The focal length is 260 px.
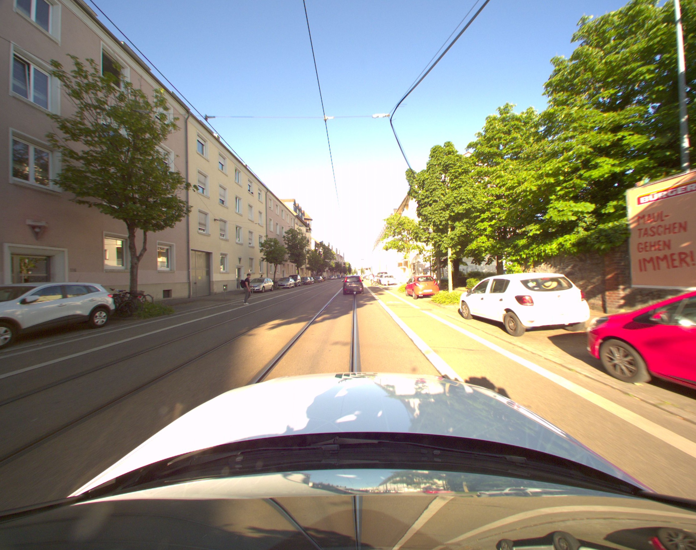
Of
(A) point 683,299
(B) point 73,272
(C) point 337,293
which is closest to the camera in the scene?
(A) point 683,299

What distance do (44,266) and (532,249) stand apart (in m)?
20.7

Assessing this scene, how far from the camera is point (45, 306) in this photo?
730cm

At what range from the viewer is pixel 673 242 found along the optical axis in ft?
20.3

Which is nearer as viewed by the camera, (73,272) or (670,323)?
(670,323)

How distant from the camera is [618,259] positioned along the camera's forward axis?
7.44 meters

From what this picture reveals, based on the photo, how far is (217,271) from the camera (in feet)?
77.0

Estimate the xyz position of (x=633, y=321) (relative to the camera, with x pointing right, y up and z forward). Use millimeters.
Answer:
(3896, -657, 3617)

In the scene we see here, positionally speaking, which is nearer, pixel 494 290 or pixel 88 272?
pixel 494 290

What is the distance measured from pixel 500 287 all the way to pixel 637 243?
12.3 ft

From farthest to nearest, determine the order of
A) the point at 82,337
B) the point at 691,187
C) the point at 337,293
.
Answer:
the point at 337,293, the point at 82,337, the point at 691,187

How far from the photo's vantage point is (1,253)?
360 inches

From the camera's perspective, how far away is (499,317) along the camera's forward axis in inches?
281

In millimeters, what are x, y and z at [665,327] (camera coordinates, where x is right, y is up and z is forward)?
(3880, -658, 3232)

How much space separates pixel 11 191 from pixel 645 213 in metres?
20.2

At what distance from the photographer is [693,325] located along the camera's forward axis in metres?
2.99

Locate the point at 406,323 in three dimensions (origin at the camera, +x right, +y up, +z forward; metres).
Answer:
(1.64, -1.51, 8.00)

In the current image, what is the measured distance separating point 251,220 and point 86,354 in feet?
92.0

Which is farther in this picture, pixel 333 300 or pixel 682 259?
pixel 333 300

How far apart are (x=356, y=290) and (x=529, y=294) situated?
1390cm

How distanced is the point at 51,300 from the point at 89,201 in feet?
17.6

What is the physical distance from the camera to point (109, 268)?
1310cm

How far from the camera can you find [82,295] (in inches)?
333
